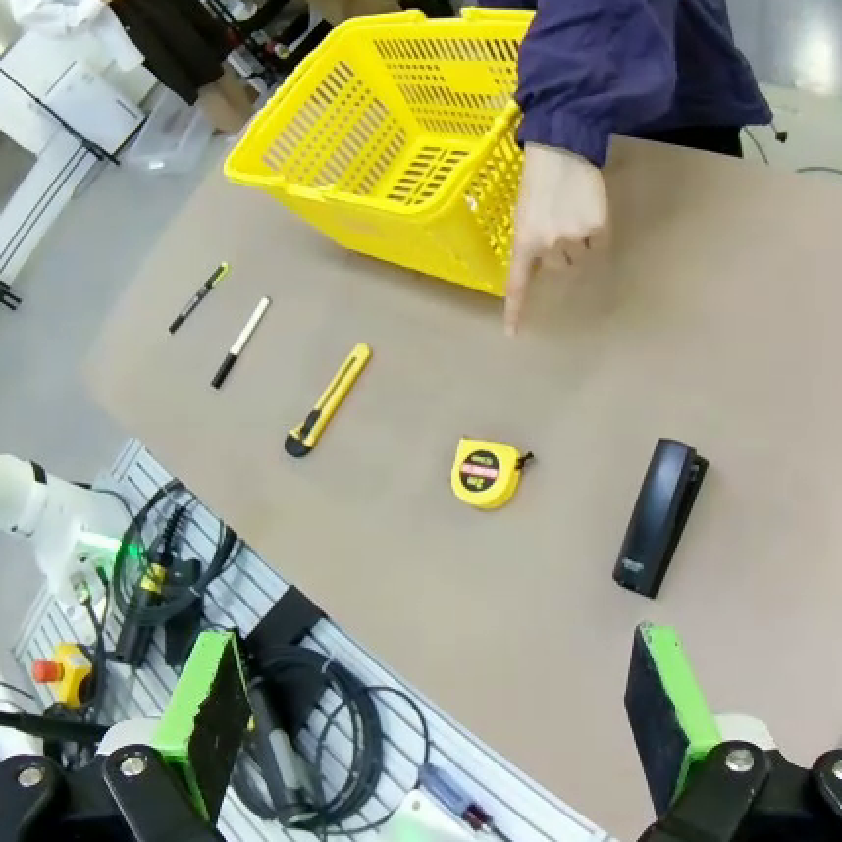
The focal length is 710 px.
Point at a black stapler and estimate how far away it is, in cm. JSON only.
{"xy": [674, 475], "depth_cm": 50.2}
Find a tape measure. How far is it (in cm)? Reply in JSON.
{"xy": [483, 479], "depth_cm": 61.9}
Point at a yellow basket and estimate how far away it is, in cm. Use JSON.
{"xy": [381, 142], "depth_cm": 86.1}
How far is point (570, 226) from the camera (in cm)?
54.1
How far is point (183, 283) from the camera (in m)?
1.054
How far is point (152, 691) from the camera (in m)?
0.930
